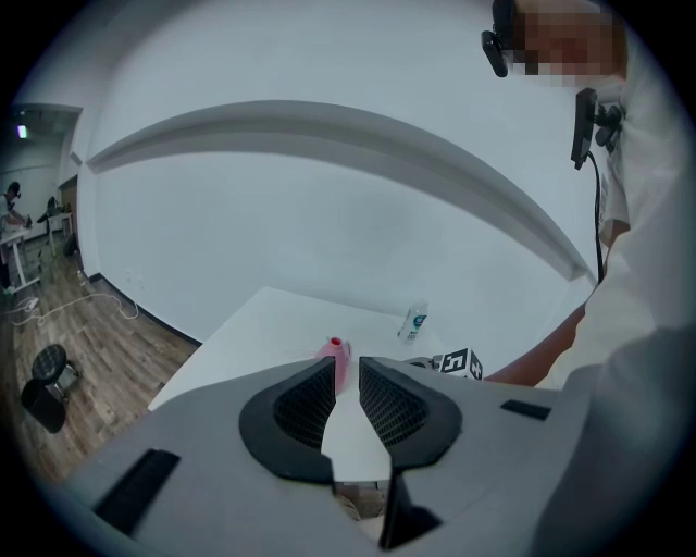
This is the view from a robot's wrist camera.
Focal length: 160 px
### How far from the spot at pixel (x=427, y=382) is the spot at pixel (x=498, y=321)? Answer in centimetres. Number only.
115.8

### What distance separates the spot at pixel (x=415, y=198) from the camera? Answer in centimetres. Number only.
60.0

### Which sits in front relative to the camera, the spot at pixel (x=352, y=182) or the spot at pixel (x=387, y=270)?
spot at pixel (x=352, y=182)

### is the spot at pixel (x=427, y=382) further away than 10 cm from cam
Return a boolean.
False

